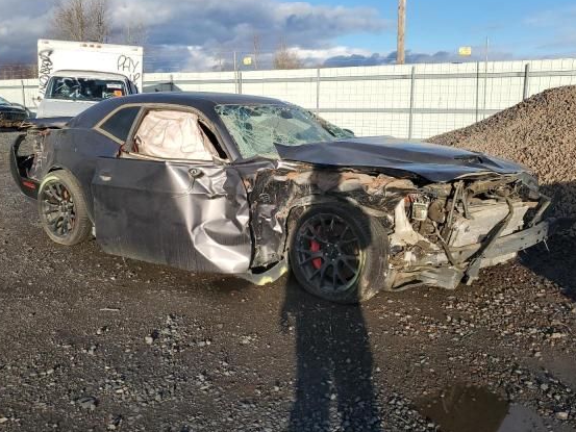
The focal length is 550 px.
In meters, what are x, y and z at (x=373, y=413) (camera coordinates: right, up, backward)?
(0.46, -1.07, -3.01)

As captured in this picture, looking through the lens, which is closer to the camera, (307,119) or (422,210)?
(422,210)

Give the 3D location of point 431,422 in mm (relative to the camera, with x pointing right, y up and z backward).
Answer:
(760, -1092, -2954)

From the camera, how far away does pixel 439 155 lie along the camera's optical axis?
4626mm

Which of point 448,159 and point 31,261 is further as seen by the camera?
point 31,261

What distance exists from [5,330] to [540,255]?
511 cm

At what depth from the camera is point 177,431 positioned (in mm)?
2830

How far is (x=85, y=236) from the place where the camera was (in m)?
5.84

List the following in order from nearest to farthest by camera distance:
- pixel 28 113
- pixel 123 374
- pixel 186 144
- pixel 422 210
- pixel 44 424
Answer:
pixel 44 424
pixel 123 374
pixel 422 210
pixel 186 144
pixel 28 113

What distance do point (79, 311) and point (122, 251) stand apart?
2.57 feet

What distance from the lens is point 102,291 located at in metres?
4.75

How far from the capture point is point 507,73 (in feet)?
49.7

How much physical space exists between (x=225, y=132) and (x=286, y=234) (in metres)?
1.03

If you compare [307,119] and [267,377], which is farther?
[307,119]

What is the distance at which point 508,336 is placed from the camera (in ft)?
13.0

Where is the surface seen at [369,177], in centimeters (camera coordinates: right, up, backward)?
(63, 30, -432)

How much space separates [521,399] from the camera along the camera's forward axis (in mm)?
3184

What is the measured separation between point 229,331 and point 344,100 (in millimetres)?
15044

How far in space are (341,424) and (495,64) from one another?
14.5 meters

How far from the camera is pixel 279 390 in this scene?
3232 millimetres

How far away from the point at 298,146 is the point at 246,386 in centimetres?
230

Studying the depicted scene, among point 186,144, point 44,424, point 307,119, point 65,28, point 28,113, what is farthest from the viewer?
point 65,28

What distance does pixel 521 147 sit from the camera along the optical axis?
8.64 m
